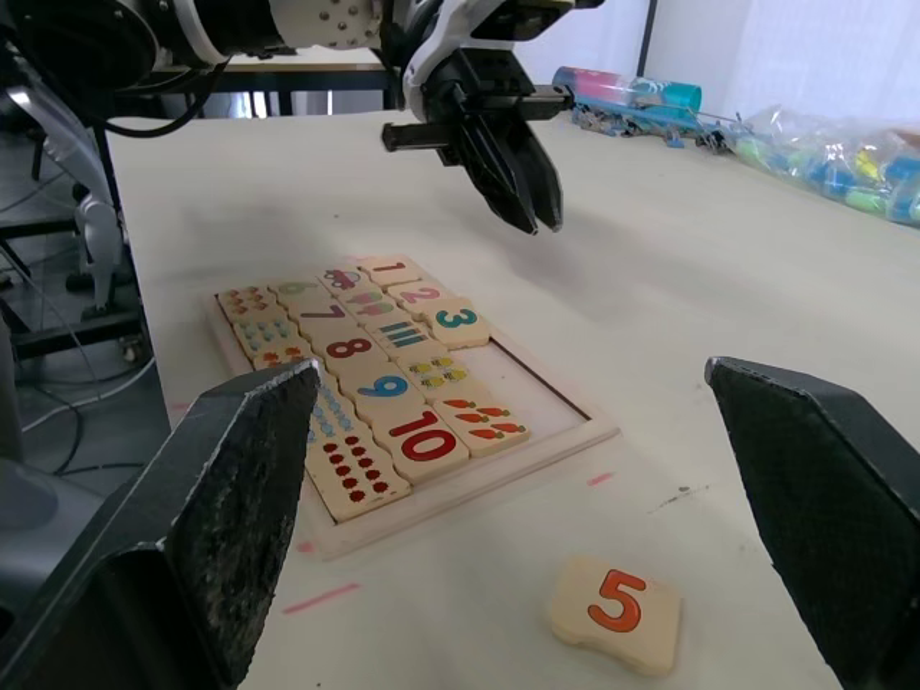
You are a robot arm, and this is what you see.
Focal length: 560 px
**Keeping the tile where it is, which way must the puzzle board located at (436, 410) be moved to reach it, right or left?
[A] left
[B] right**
[B]

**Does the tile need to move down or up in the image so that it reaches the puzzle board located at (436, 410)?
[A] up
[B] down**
[A]

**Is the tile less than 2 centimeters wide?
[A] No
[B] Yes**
[A]

